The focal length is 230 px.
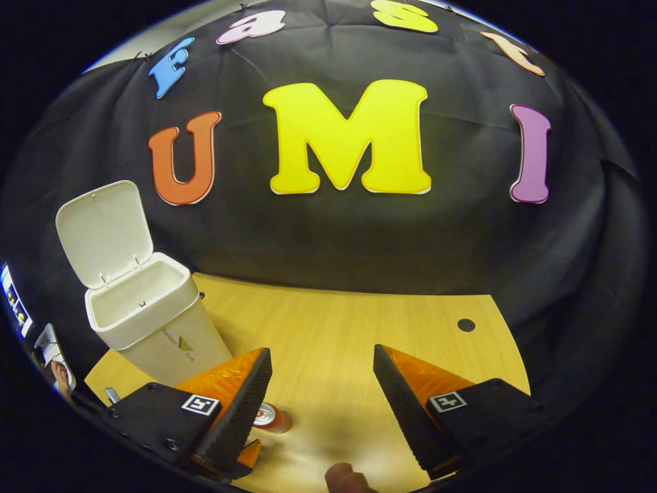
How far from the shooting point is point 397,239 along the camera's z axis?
0.499 metres

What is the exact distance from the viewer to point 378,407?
294 mm

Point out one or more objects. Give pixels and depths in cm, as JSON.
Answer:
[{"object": "light wood desk", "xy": [363, 322], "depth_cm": 52.8}]

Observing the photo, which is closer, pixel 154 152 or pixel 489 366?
pixel 489 366

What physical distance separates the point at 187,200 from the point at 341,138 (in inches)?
18.24

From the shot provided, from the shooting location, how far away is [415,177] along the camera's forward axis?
0.426 meters

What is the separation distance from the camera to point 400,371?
0.105 metres

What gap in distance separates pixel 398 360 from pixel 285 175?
45.6cm

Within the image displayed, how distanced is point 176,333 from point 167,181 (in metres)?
0.539

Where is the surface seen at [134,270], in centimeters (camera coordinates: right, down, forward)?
(-38.5, 5.0, 30.5)

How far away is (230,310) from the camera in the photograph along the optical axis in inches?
22.70

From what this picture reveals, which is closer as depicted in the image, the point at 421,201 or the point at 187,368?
the point at 187,368

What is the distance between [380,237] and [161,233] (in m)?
0.710

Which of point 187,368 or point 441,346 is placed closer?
point 187,368

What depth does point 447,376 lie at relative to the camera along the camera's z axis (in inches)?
3.52

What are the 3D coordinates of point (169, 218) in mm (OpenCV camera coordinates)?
(-510, -109, 567)

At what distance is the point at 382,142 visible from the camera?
406 millimetres

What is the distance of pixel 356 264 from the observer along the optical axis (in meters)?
0.551
